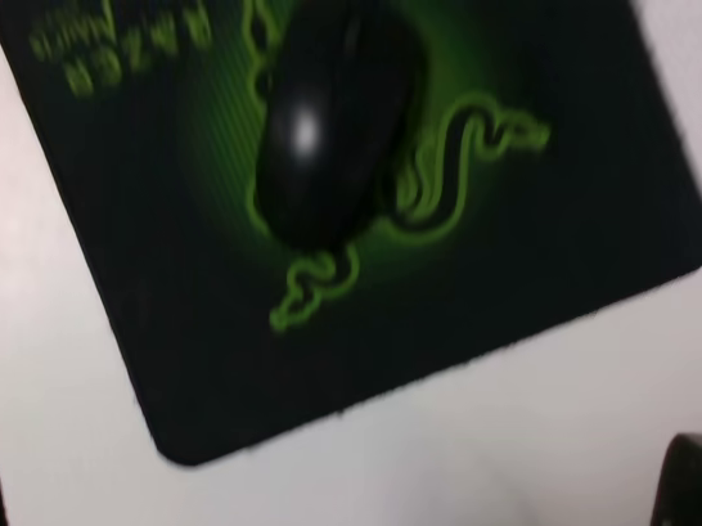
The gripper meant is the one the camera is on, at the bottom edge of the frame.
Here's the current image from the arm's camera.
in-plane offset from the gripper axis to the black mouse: Right by 0.019 m, then up by 0.041 m.
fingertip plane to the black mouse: 0.237 m.
